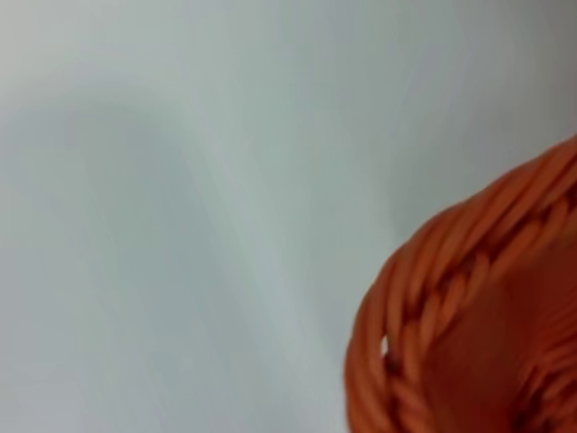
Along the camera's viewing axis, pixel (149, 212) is 11.1 inches out.
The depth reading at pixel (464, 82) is 10.8 inches.
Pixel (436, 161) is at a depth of 10.8 inches.
